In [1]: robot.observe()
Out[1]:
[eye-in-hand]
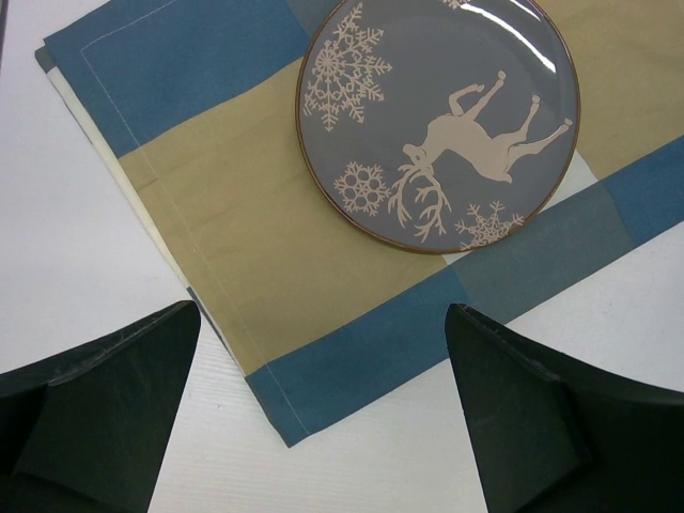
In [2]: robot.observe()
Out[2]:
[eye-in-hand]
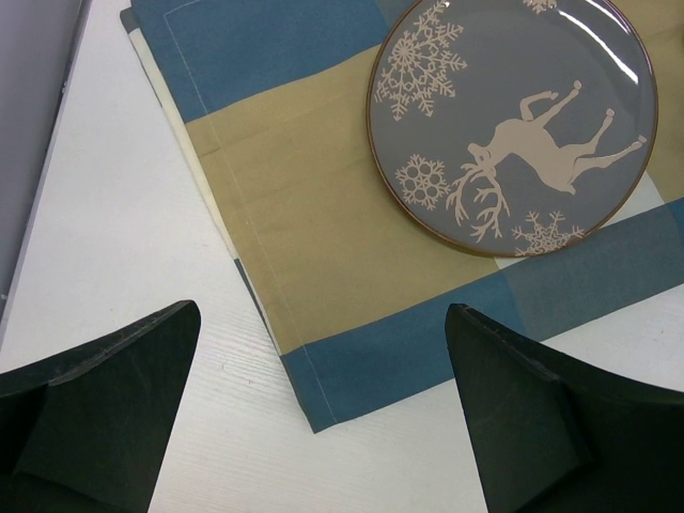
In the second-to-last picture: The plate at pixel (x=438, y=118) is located 231 millimetres from the end effector's fingertips.
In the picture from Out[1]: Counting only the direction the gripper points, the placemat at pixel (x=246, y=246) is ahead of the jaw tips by 132 millimetres.
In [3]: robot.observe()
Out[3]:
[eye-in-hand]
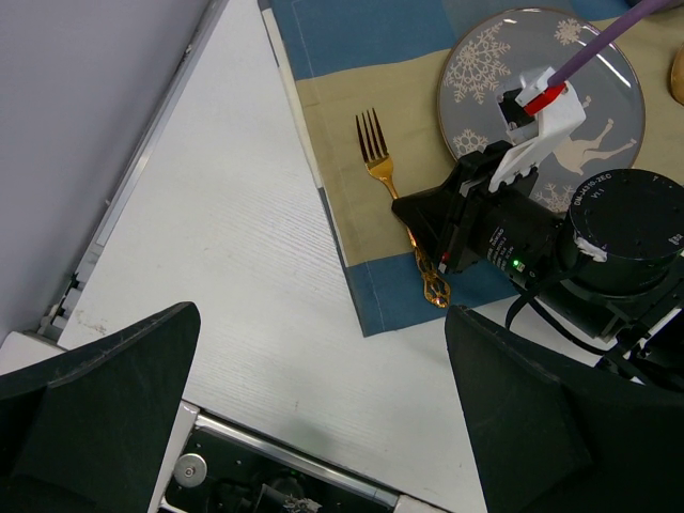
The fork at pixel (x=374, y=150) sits 294 millimetres from the gripper's fingertips.
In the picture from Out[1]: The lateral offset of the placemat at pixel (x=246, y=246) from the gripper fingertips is 65 millimetres to the left.
